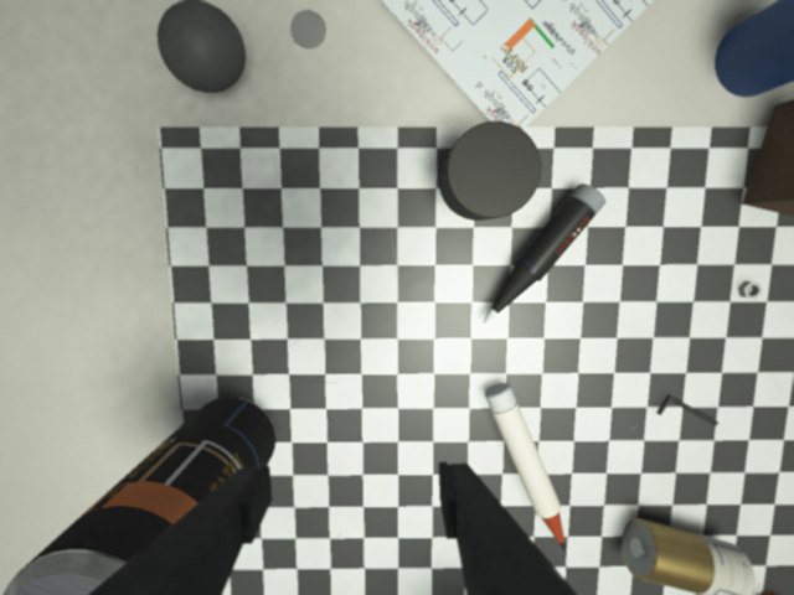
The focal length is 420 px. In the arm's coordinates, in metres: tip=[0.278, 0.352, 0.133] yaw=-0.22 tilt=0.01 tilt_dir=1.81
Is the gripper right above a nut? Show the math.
Nut: at (753, 293)
Spot straight below the gripper: (378, 332)
Error right in the picture ≈ 0.222 m
Error up in the picture ≈ 0.021 m
Picture right, in the arm's axes = (cos(yaw), sin(yaw)) = (cos(-0.22), sin(-0.22)) = (0.976, -0.218)
Picture up, in the arm's axes = (-sin(yaw), cos(yaw)) = (0.218, 0.976)
Move = error right · picture right + error up · picture up = 0.222 · (0.976, -0.218) + 0.021 · (0.218, 0.976) = (0.221, -0.028) m
Target = tip + move = (0.278, 0.352) + (0.221, -0.028) = (0.499, 0.324) m
Length of the move = √(0.221² + (-0.028)²) = 0.223 m
Lined up (within 0.02 m)? 0.223 ≥ 0.02, so no
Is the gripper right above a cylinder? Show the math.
Cylinder: at (490, 171)
Spot straight below the gripper: (378, 332)
Error right in the picture ≈ 0.057 m
Error up in the picture ≈ 0.087 m
Picture right, in the arm's axes = (cos(yaw), sin(yaw)) = (cos(-0.22), sin(-0.22)) = (0.976, -0.218)
Picture up, in the arm's axes = (-sin(yaw), cos(yaw)) = (0.218, 0.976)
Move = error right · picture right + error up · picture up = 0.057 · (0.976, -0.218) + 0.087 · (0.218, 0.976) = (0.075, 0.072) m
Target = tip + move = (0.278, 0.352) + (0.075, 0.072) = (0.353, 0.424) m
Length of the move = √(0.075² + 0.072²) = 0.104 m
Lined up (within 0.02 m)? 0.104 ≥ 0.02, so no
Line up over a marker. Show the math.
Marker: at (548, 244)
Spot straight below the gripper: (378, 332)
Error right in the picture ≈ 0.094 m
Error up in the picture ≈ 0.051 m
Picture right, in the arm's axes = (cos(yaw), sin(yaw)) = (cos(-0.22), sin(-0.22)) = (0.976, -0.218)
Picture up, in the arm's axes = (-sin(yaw), cos(yaw)) = (0.218, 0.976)
Move = error right · picture right + error up · picture up = 0.094 · (0.976, -0.218) + 0.051 · (0.218, 0.976) = (0.103, 0.029) m
Target = tip + move = (0.278, 0.352) + (0.103, 0.029) = (0.381, 0.381) m
Length of the move = √(0.103² + 0.029²) = 0.107 m
Lined up before moving (within 0.02 m)? 0.107 ≥ 0.02, so no
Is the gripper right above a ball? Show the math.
Ball: at (201, 46)
Spot straight below the gripper: (378, 332)
Error right in the picture ≈ -0.078 m
Error up in the picture ≈ 0.146 m
Picture right, in the arm's axes = (cos(yaw), sin(yaw)) = (cos(-0.22), sin(-0.22)) = (0.976, -0.218)
Picture up, in the arm's axes = (-sin(yaw), cos(yaw)) = (0.218, 0.976)
Move = error right · picture right + error up · picture up = -0.078 · (0.976, -0.218) + 0.146 · (0.218, 0.976) = (-0.044, 0.159) m
Target = tip + move = (0.278, 0.352) + (-0.044, 0.159) = (0.234, 0.511) m
Length of the move = √((-0.044)² + 0.159²) = 0.165 m
Lined up (within 0.02 m)? 0.165 ≥ 0.02, so no
